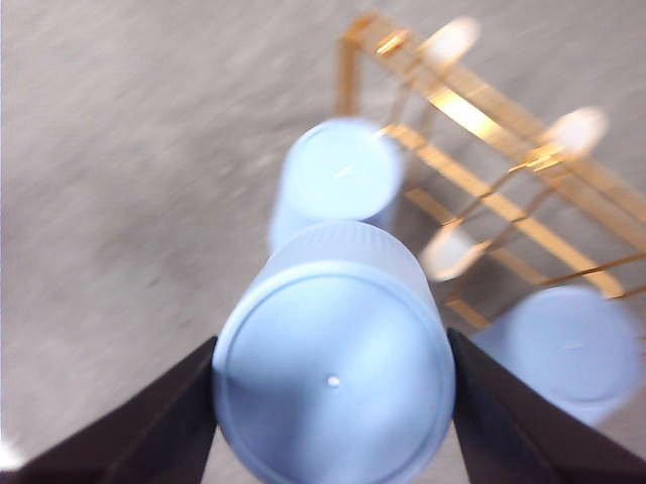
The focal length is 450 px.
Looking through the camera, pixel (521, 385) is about 9.1 cm away.
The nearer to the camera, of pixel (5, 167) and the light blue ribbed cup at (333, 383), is the light blue ribbed cup at (333, 383).
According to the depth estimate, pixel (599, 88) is 40.1 cm from the camera.
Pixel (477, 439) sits 8.5 cm from the camera.
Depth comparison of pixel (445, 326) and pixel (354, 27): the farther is pixel (445, 326).
